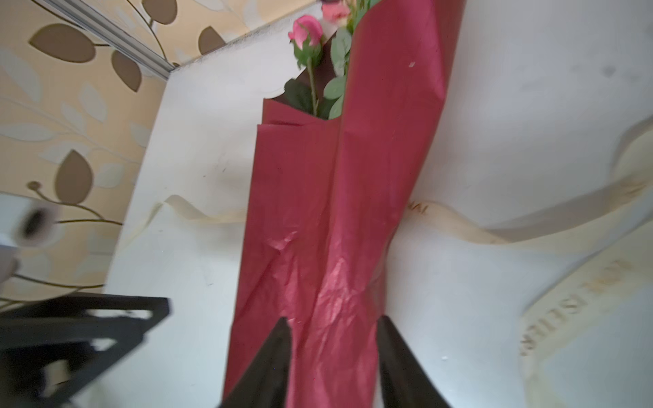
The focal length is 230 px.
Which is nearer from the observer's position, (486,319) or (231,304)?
(486,319)

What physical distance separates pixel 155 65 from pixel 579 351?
0.90 m

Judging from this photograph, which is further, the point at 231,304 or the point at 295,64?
the point at 295,64

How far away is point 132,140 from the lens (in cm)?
58.9

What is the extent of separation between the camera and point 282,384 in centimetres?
8.1

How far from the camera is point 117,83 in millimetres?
565

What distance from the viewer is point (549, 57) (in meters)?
0.20

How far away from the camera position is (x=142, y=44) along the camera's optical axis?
0.58 metres

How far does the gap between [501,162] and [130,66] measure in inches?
32.53

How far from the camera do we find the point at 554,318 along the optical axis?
0.17 meters

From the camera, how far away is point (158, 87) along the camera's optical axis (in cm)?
63.8

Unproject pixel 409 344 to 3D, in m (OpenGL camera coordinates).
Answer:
(0.067, -0.121, -0.202)

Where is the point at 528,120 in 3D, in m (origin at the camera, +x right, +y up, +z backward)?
(0.171, 0.064, -0.201)

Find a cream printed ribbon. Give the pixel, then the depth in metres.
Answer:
(459,226), 0.206 metres

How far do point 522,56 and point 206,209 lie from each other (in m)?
0.45

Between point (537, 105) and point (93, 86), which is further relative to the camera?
point (93, 86)

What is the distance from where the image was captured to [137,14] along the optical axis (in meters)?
0.50

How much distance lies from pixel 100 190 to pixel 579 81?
83.7 cm
